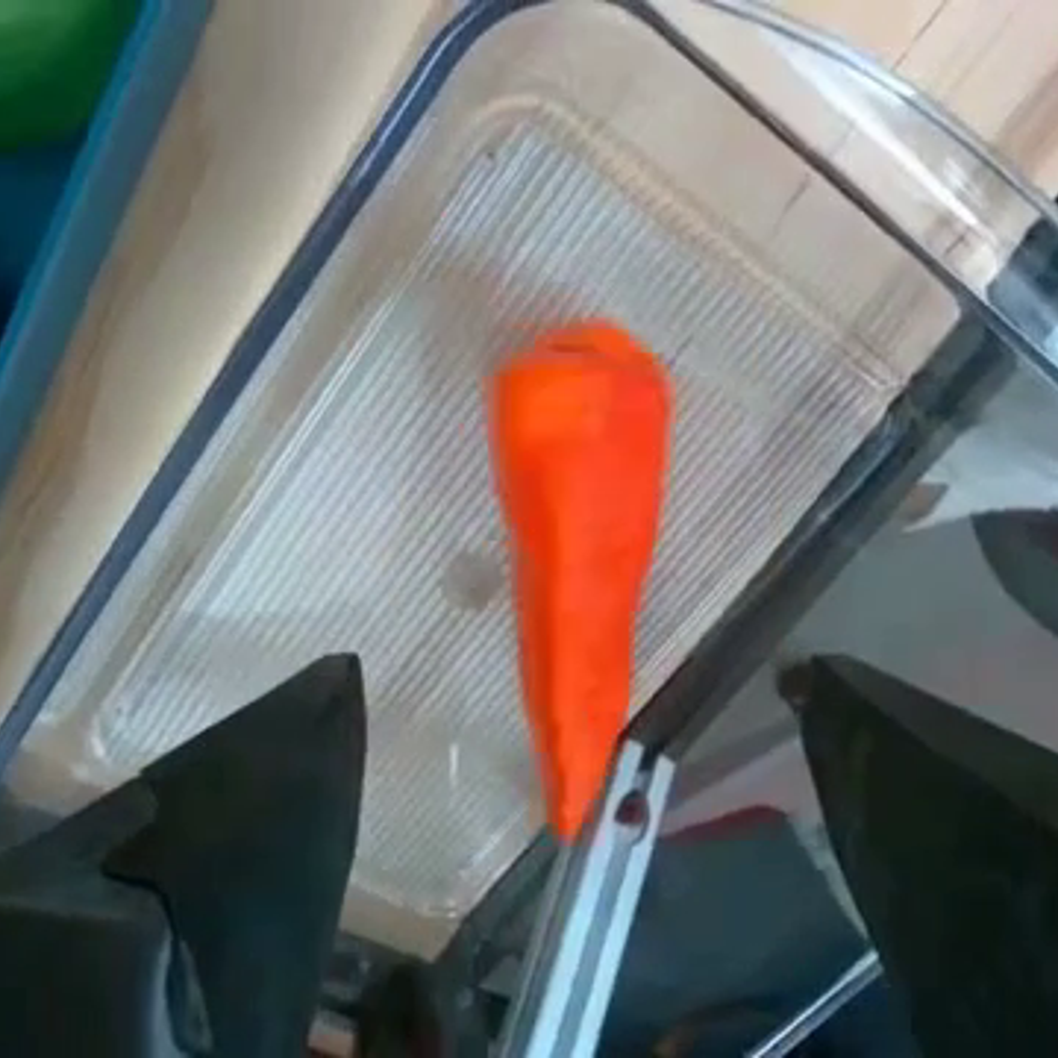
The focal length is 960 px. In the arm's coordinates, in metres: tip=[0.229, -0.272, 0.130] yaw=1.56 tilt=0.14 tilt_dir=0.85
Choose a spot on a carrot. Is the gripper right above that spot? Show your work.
Carrot: pixel (583, 392)
Spot straight below the gripper: (478, 375)
Offset right in the picture: about 0.017 m
Offset up in the picture: about 0.009 m
Picture right, in the arm's axes = (cos(yaw), sin(yaw)) = (cos(1.56), sin(1.56)) = (0.011, 1.000)
Picture up, in the arm's axes = (-sin(yaw), cos(yaw)) = (-1.000, 0.011)
Move = offset right * picture right + offset up * picture up = 0.017 * (0.011, 1.000) + 0.009 * (-1.000, 0.011) = (-0.009, 0.017) m
New position = tip + move = (0.229, -0.272) + (-0.009, 0.017) = (0.220, -0.255) m
Distance to move = sqrt((-0.009)^2 + 0.017^2) = 0.019 m
Lined up (within 0.02 m)? 0.019 < 0.02, so yes
